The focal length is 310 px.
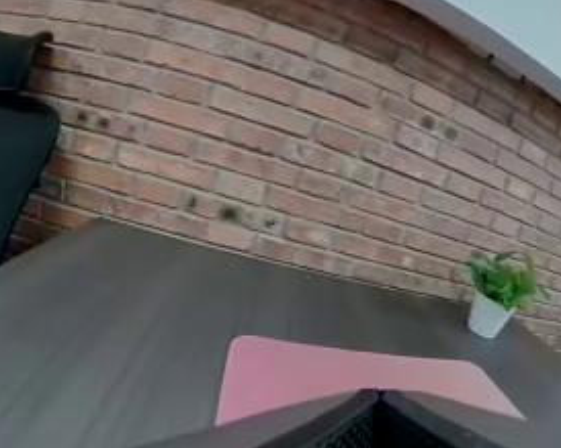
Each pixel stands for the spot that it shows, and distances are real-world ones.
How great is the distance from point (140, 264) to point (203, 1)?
0.580m

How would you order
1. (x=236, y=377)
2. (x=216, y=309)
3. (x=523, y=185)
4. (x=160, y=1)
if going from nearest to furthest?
(x=236, y=377)
(x=216, y=309)
(x=160, y=1)
(x=523, y=185)

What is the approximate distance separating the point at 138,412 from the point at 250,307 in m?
0.272

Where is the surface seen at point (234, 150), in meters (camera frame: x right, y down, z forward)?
(-0.107, -0.166, 0.719)

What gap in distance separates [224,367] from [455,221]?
2.227 feet

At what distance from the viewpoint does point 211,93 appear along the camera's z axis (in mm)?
694

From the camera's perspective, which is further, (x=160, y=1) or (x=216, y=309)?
(x=160, y=1)

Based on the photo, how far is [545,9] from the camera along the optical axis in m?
0.471

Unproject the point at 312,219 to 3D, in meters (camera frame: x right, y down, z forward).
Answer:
(0.075, -0.010, 0.747)

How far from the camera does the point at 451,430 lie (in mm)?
64

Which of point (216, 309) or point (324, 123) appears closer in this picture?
point (216, 309)

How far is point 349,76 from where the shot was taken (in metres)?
0.672

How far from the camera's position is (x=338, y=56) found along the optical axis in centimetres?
66.3

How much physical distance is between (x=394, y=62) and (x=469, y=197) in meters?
0.407

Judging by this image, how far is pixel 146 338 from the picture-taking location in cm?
39.1

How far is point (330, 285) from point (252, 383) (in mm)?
396

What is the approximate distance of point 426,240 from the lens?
0.752m

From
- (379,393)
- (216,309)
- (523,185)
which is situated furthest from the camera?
(523,185)

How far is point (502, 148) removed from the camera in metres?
0.689

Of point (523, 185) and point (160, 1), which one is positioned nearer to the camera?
point (160, 1)

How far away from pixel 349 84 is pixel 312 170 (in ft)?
0.717

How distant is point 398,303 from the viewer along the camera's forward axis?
0.689 m

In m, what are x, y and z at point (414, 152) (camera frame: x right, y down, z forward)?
(0.322, -0.184, 0.703)
